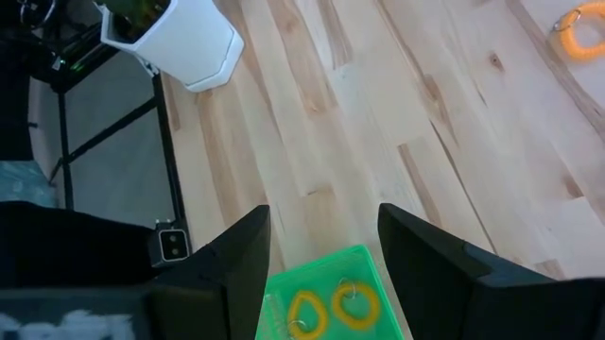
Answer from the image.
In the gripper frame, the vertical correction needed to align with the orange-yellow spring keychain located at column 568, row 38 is 0.070 metres up.
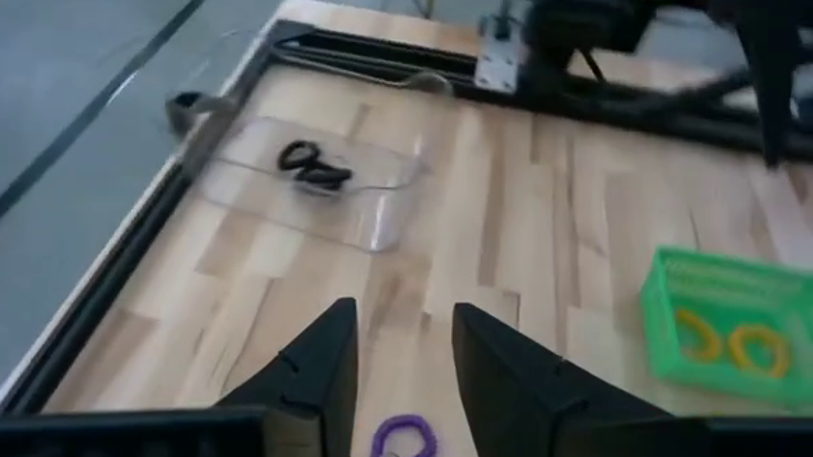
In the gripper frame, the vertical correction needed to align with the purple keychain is 0.197 metres down.
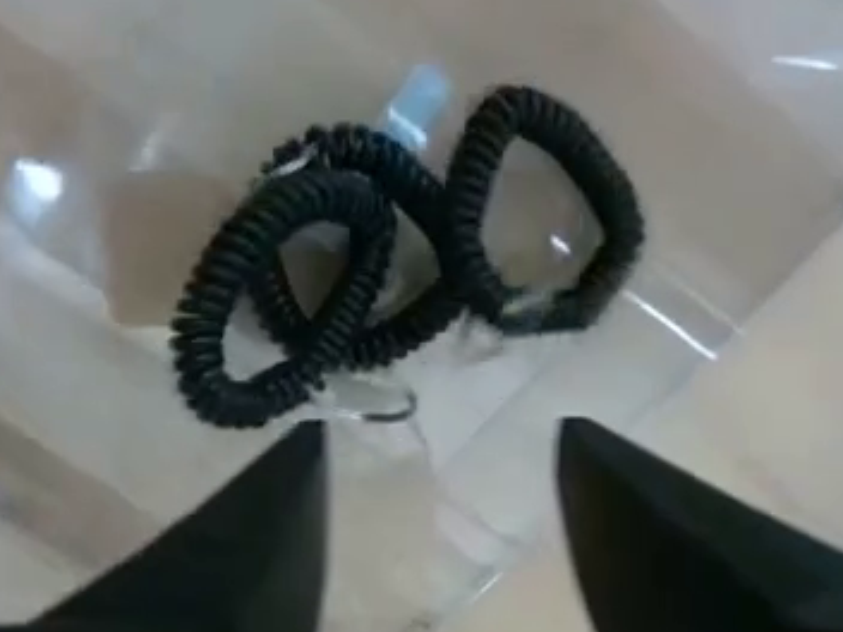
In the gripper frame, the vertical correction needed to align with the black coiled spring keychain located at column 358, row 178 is 0.029 metres up.
